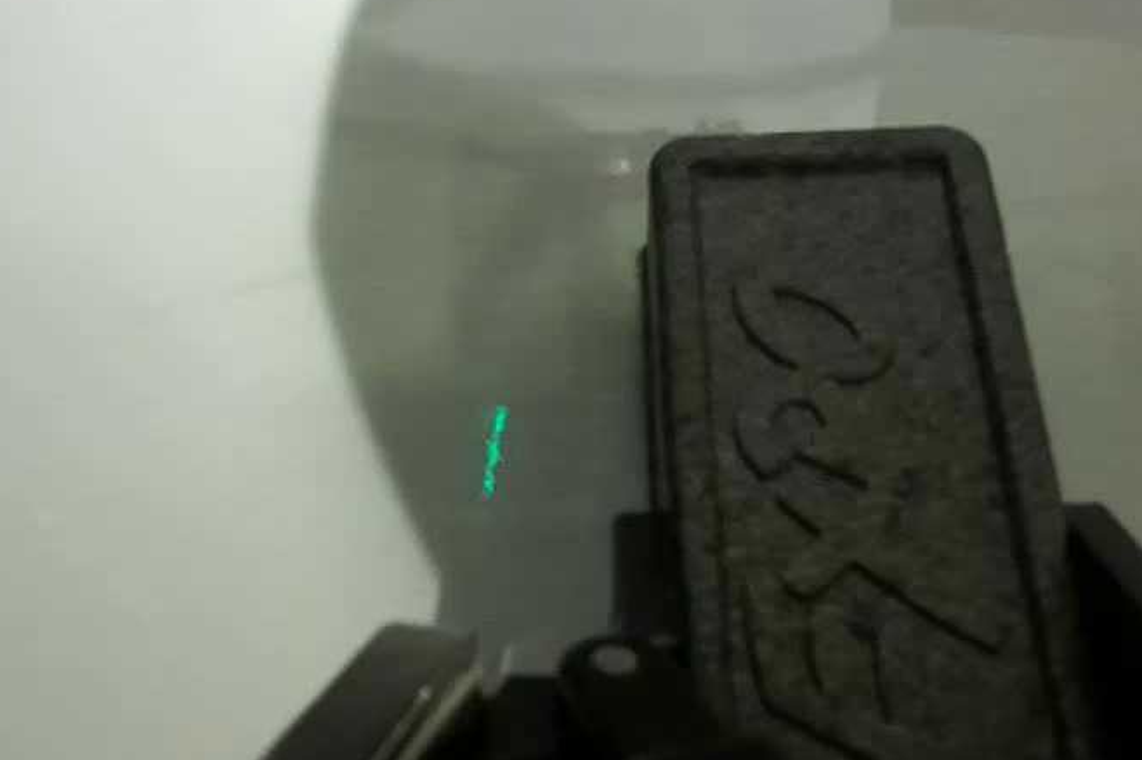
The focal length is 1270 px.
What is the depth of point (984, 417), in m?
0.163
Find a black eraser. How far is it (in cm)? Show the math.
Location: (866, 488)
Edge pixels: (675, 543), (1052, 465)
Size in the image = sqrt((1052 - 675)^2 + (543 - 465)^2) = 385 px
Real size: about 4.8 cm
Distance = focal length * real size / size in the image = 1270 * 4.8 / 385 = 15.8 cm
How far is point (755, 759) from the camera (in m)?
0.099
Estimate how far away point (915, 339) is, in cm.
16.8
